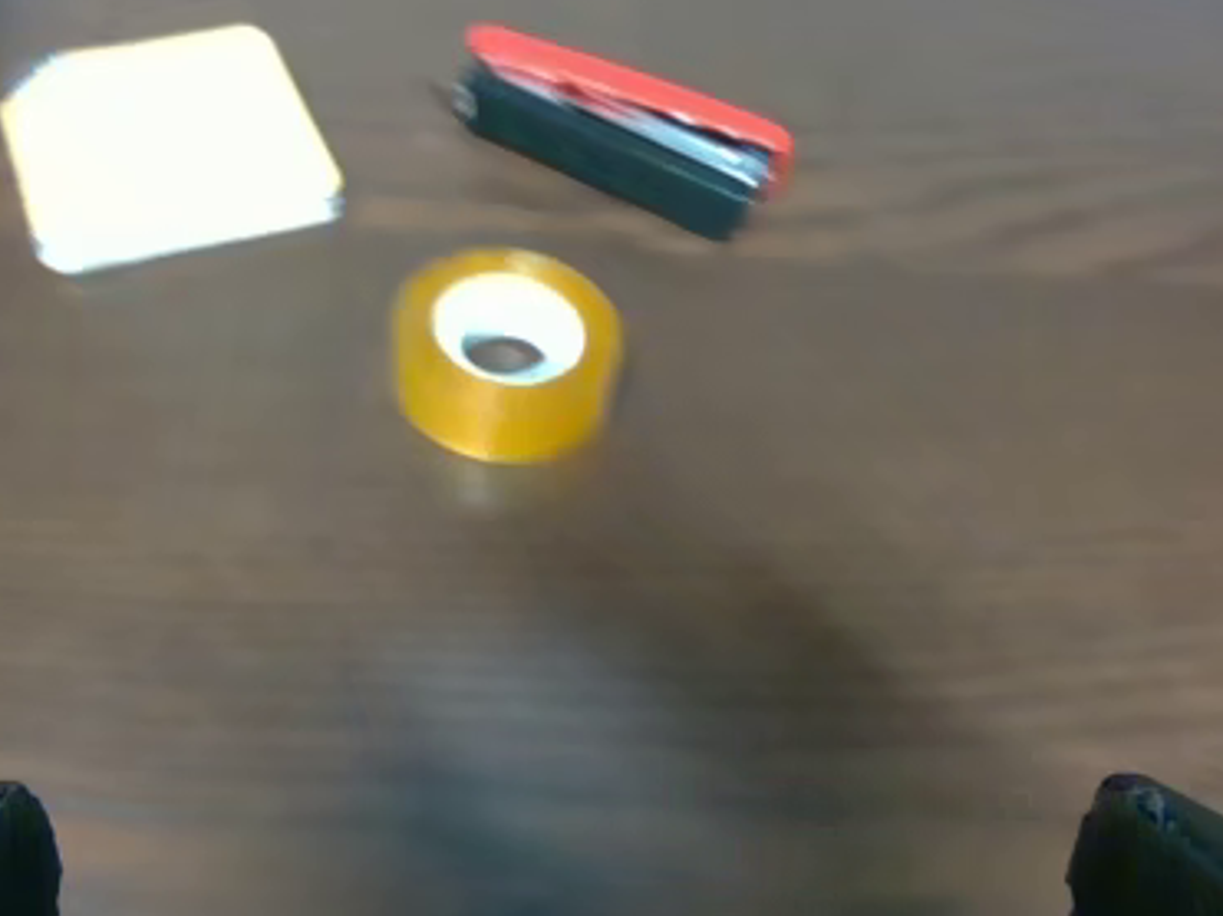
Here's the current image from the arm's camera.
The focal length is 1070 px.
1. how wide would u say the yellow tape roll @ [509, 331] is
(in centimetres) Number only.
5.3
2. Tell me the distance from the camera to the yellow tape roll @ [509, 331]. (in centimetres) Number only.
27.3
